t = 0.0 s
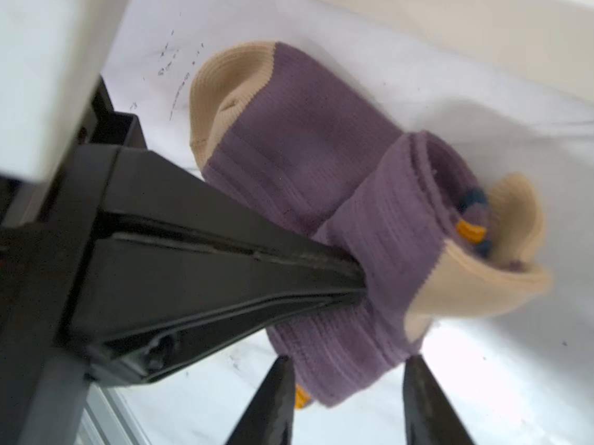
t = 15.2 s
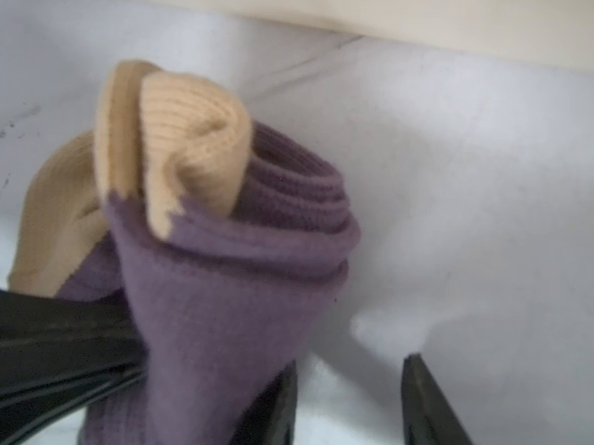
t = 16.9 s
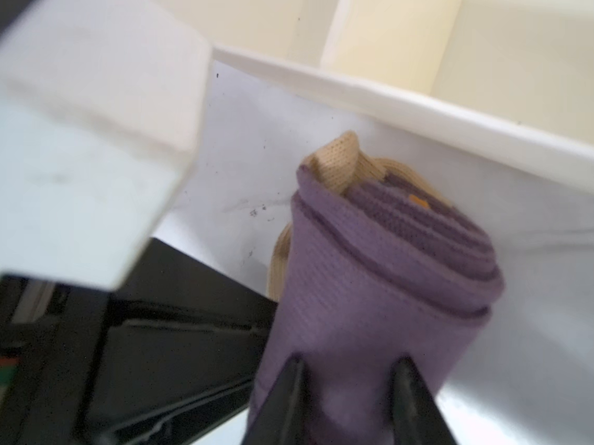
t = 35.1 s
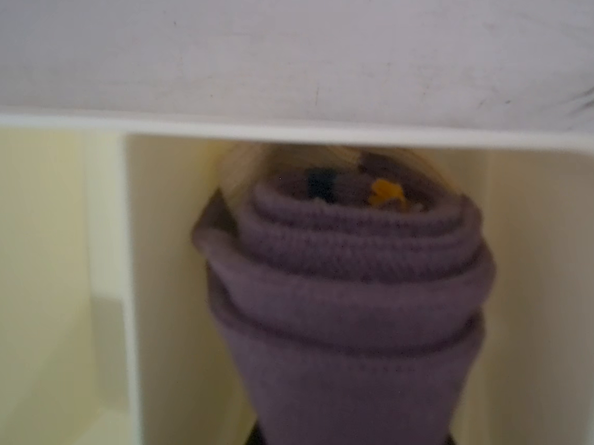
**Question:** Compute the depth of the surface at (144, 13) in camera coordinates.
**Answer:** 12.3 cm

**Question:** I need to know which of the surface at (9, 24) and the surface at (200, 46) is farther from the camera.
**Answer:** the surface at (9, 24)

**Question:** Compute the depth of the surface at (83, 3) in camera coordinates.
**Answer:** 12.9 cm

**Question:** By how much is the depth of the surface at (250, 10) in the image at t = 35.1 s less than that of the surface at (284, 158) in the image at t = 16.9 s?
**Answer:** 4.9 cm

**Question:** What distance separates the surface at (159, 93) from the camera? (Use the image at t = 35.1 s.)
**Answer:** 12.9 cm

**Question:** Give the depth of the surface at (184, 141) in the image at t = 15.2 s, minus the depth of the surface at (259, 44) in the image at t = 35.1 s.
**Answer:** -5.0 cm

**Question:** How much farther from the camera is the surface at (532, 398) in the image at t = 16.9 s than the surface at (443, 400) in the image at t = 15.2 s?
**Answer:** 2.9 cm

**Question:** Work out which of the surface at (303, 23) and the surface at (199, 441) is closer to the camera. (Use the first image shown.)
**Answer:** the surface at (303, 23)

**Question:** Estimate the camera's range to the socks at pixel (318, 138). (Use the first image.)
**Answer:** 14.7 cm

